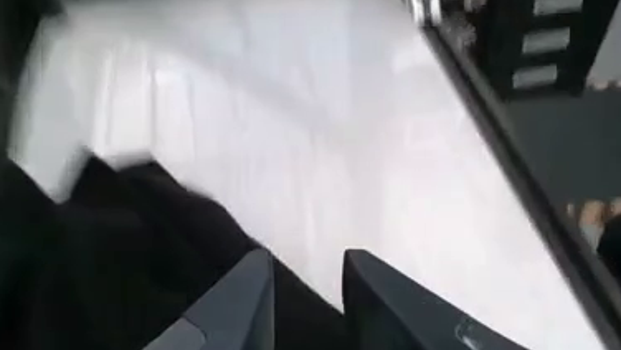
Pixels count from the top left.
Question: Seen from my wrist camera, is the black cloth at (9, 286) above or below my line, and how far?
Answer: 7.2cm down

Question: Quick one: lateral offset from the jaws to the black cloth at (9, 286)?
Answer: 12.4cm left

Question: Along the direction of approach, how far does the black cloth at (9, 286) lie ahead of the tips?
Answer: 11.6cm

